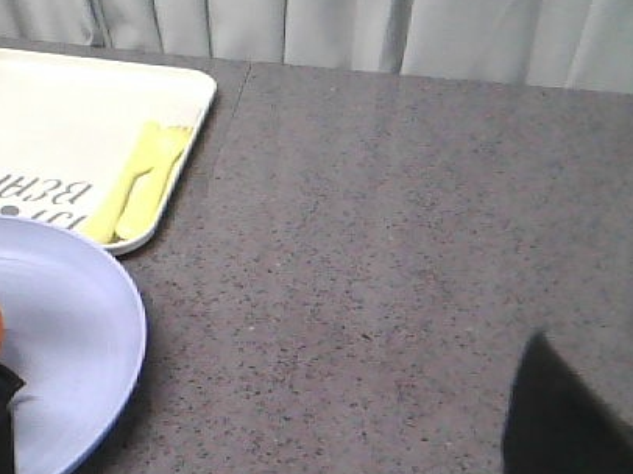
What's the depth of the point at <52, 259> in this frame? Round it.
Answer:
The camera is 0.46 meters from the point at <52, 259>.
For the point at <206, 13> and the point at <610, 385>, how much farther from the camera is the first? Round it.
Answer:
About 0.28 meters further away.
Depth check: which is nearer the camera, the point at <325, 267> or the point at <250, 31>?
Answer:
The point at <325, 267> is the nearer one.
